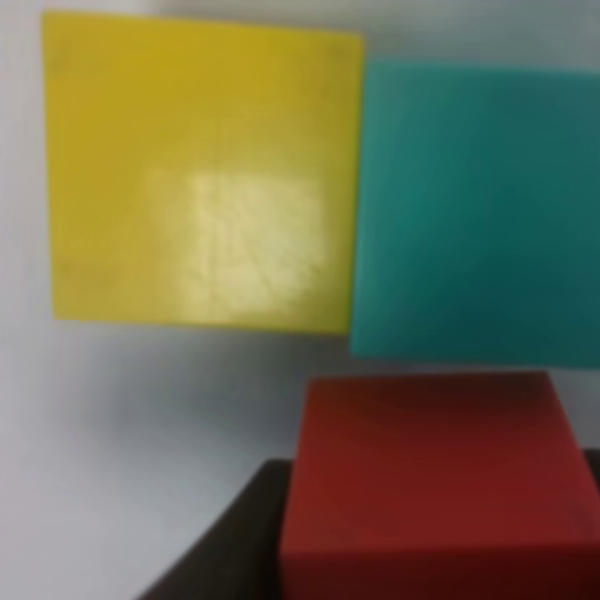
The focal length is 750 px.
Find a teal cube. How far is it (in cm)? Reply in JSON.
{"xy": [506, 213], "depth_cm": 9.4}
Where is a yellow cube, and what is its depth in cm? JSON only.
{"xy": [201, 169], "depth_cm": 9.6}
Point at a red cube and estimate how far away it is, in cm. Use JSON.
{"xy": [444, 480], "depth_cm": 10.0}
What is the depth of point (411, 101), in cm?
9.2
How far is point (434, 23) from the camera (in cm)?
14.0
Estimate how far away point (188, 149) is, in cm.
9.6
